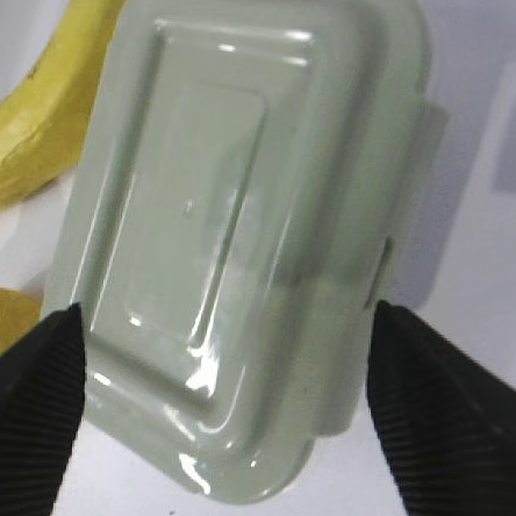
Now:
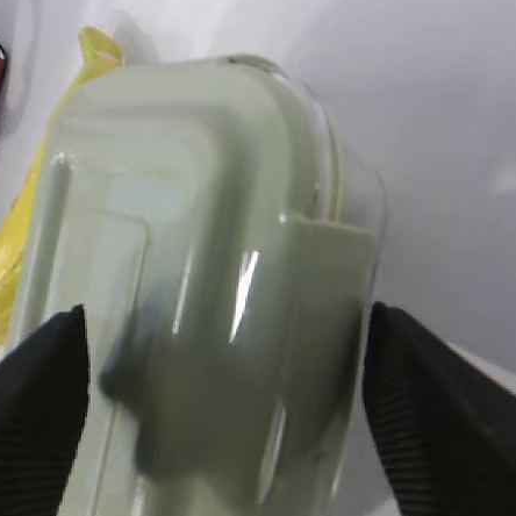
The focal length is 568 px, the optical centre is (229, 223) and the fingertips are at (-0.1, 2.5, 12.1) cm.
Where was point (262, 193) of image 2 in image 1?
[390, 76]
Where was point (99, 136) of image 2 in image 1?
[207, 12]
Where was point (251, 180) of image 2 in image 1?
[380, 65]
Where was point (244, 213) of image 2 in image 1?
[375, 91]
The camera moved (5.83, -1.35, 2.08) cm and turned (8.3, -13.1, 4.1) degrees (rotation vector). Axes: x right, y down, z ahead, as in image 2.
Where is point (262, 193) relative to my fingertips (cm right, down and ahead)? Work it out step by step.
In image 1: (390, 76)
Lens distortion: small
Corrected for the turn = (390, 76) rotated by (-8.3, 13.1, -4.1) degrees = (526, 135)
Parallax in x = 526 - 262 = 264 px
Pixels from centre = 526 - 229 = 297 px
Depth = (focal length * move right - pixels from centre * move ahead) / parallax = (568 * 5.83 - 297 * 2.08) / 264 = (3311.44 - 617.76) / 264 = 2693.68 / 264 = 10.2 cm
Right of the camera = (x - centre x) * depth / focal length = (262 - 229) * 10.2 / 568 = 0.6 cm
Down from the camera = (y - centre y) * depth / focal length = (193 - 223) * 10.2 / 568 = -0.5 cm
From the fingertips = (right, down, depth) - fingertips = (0.6, -0.5, 10.2) - (-0.1, 2.5, 12.1) = (0.7, -3.0, -1.9) cm
Is that point where the fingertips would close? no
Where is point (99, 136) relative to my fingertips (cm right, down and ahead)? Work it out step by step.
In image 1: (207, 12)
Lens distortion: small
Corrected for the turn = (207, 12) rotated by (-8.3, 13.1, -4.1) degrees = (325, 97)
Parallax in x = 325 - 99 = 226 px
Pixels from centre = 325 - 229 = 96 px
Depth = (focal length * move right - pixels from centre * move ahead) / parallax = (568 * 5.83 - 96 * 2.08) / 226 = (3311.44 - 199.68) / 226 = 3111.76 / 226 = 13.8 cm
Right of the camera = (x - centre x) * depth / focal length = (99 - 229) * 13.8 / 568 = -3.2 cm
Down from the camera = (y - centre y) * depth / focal length = (136 - 223) * 13.8 / 568 = -2.1 cm
From the fingertips = (right, down, depth) - fingertips = (-3.2, -2.1, 13.8) - (-0.1, 2.5, 12.1) = (-3.1, -4.6, 1.7) cm
Is that point where the fingertips would close? no
